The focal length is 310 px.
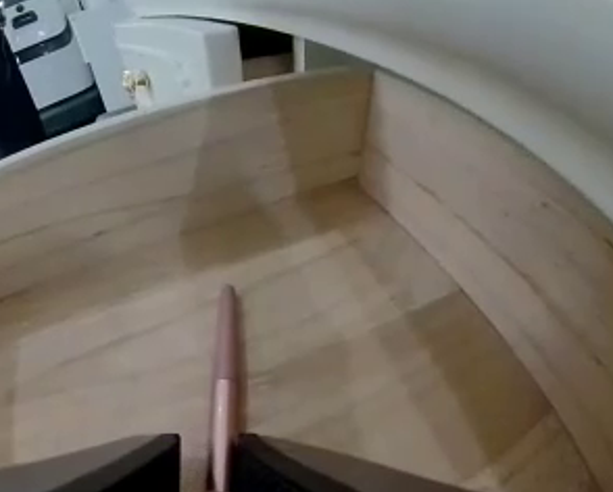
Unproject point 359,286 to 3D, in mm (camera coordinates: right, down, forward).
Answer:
(29, 22, 176)

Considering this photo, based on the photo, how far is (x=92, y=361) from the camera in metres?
0.121

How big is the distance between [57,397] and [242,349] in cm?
9.4

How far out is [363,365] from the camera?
0.472 ft

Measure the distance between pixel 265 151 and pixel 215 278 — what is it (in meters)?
0.077

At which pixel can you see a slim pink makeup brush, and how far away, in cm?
(224, 355), 13.1 cm

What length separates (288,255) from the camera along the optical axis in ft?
0.611

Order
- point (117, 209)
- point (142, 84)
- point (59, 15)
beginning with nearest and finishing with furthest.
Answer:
point (117, 209) → point (142, 84) → point (59, 15)

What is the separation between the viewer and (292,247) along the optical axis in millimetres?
191

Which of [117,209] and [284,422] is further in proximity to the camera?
[117,209]

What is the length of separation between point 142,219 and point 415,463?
177 millimetres

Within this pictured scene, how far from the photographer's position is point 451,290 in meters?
0.174

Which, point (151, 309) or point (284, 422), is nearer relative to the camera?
point (284, 422)

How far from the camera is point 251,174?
180 millimetres

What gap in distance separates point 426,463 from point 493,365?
2.34 inches

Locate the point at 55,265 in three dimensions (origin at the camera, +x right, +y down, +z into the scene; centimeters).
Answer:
(-13.8, 0.8, 13.9)

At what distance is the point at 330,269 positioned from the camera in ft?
0.600

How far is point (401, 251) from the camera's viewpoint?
19.3cm
